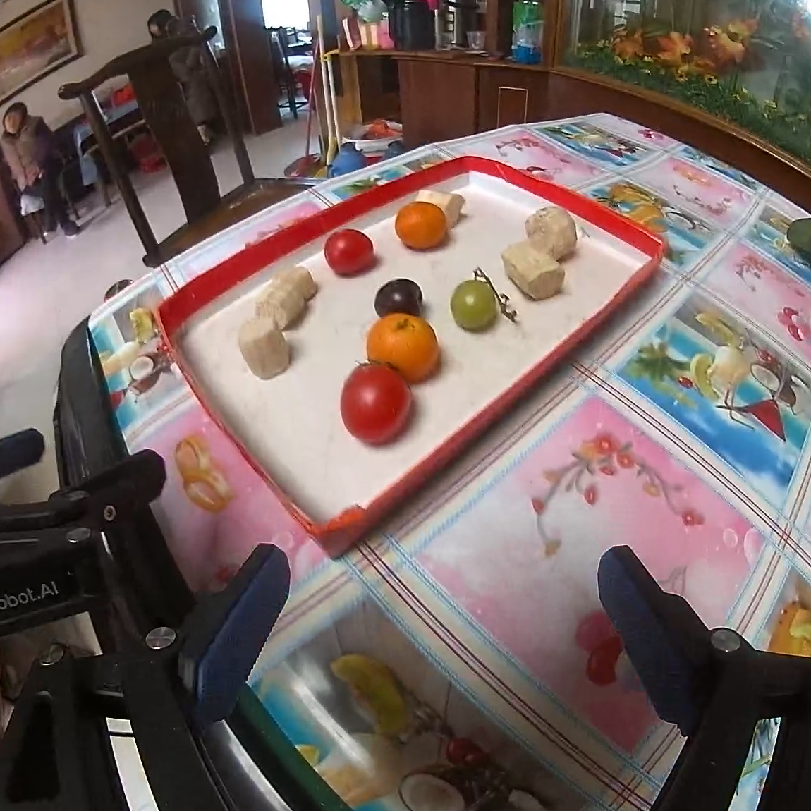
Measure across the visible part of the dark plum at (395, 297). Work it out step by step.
Physical size ≈ 2.6 cm
Opposite edges: (375, 297), (422, 297)
Size in the image = 422 − 375 = 47 px
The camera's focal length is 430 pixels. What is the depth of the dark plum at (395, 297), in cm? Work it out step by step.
Depth = focal length × physical size / size in the image = 430 × 2.6 / 47 = 23.8 cm
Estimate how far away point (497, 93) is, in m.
1.123
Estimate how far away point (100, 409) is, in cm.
21.0
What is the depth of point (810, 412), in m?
0.205
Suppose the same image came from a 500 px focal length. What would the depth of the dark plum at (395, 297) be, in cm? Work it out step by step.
Depth = focal length × physical size / size in the image = 500 × 2.6 / 47 = 27.7 cm
